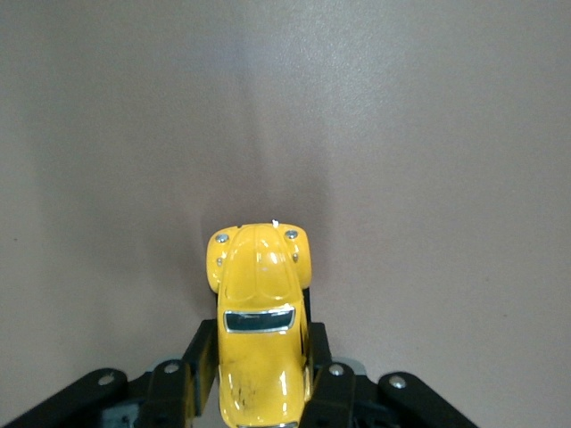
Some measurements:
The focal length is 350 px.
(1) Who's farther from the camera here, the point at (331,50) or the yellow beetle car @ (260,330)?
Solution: The point at (331,50).
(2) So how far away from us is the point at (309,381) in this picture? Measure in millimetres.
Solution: 144mm.
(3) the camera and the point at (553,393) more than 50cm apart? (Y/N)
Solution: N.
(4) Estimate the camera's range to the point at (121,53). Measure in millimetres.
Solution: 160mm.
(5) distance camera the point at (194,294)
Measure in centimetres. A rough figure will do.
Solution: 17cm.
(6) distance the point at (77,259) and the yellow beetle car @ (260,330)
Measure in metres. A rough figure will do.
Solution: 0.10m.
